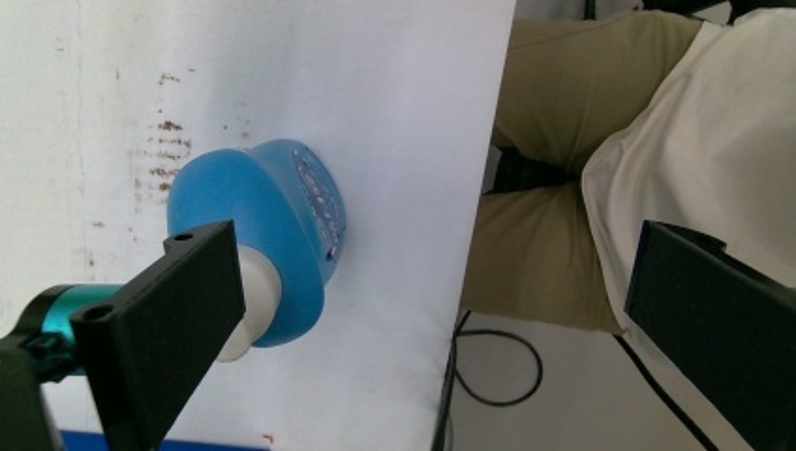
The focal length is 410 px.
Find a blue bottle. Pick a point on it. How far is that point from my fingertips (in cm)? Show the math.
Where the fingertips would meet: pixel (432, 252), depth ≈ 11.4 cm
Blue bottle: pixel (267, 186), depth ≈ 15.8 cm
Forward = object depth − fingertip depth = 15.8 − 11.4 = 4.4 cm
Right of the fingertips ≈ -6.0 cm
Down from the fingertips ≈ -2.2 cm
Distance = √(forward² + right² + down²) = √(4.4² + (-6.0)² + (-2.2)²) = 7.8 cm
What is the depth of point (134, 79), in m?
0.288
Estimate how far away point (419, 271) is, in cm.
33.6
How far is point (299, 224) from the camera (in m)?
0.160
